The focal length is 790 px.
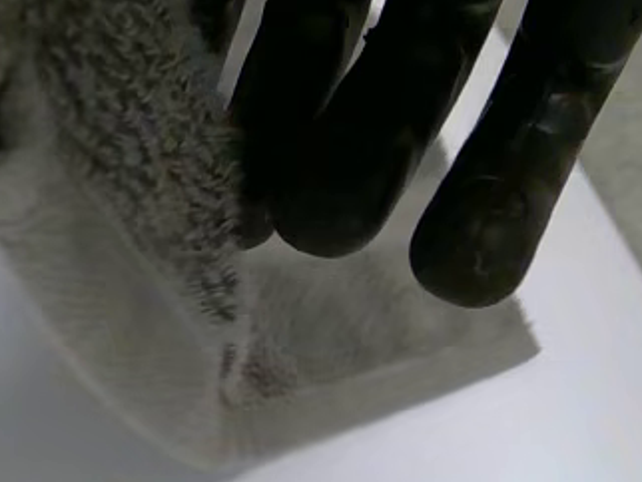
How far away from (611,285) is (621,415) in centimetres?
10.9

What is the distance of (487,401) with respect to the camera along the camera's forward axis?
0.370 meters

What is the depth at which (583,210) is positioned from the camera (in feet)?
1.891

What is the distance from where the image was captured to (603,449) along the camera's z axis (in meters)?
0.425

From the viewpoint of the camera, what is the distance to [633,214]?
59.0 cm

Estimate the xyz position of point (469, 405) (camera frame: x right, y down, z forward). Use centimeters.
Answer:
(6.6, 7.4, 35.7)

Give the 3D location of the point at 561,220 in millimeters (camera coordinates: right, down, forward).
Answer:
(158, -13, 546)

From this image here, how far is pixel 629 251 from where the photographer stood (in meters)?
0.590

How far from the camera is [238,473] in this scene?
24.4 centimetres

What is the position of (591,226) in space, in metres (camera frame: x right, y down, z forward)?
(0.185, -0.009, 0.571)

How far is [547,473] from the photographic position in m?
0.372

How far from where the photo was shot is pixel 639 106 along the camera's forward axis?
58.0 cm

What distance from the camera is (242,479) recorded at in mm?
244
